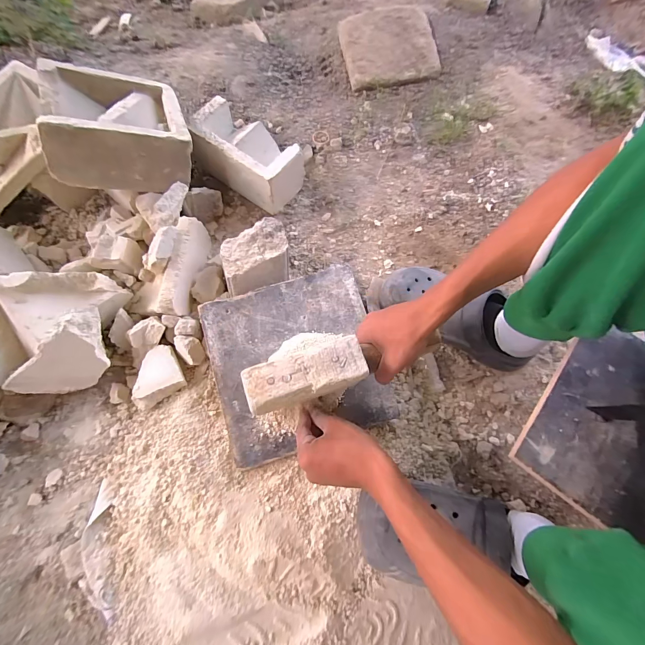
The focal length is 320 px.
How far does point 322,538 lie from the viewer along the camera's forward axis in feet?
1.348

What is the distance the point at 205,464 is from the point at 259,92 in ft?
2.492

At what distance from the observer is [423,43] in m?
0.714

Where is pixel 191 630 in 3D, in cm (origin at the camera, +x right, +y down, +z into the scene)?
(-14.9, 35.0, 36.8)

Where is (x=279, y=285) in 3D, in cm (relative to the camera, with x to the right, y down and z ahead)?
(-6.7, -5.7, 50.2)

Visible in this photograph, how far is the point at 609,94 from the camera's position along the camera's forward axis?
2.266 feet

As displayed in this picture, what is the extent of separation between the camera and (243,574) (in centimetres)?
38.9

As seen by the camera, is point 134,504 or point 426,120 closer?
point 134,504

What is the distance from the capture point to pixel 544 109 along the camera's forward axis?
2.293ft

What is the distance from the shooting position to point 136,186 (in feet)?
1.793

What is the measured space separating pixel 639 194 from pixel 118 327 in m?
0.613

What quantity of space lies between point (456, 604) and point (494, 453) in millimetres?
327

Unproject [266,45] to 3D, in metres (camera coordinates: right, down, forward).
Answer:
(-0.137, -0.678, 0.793)

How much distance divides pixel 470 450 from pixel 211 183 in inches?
27.25

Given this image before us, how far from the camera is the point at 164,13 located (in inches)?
43.14

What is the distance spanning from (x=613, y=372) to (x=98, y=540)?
722mm

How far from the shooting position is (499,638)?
0.223 metres

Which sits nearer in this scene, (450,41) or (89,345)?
(89,345)

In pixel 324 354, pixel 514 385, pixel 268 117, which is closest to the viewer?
pixel 324 354

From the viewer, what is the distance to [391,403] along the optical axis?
0.470m

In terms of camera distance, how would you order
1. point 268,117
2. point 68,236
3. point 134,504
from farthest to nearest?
point 268,117
point 68,236
point 134,504

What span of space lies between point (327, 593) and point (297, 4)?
1.552 metres

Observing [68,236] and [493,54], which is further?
[493,54]
